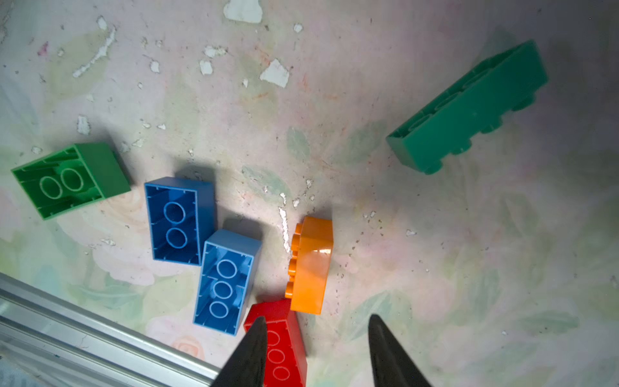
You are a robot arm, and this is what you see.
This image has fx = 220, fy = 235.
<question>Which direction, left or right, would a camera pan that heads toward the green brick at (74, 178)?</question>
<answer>Left</answer>
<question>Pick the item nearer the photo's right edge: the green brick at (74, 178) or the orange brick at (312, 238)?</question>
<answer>The orange brick</answer>
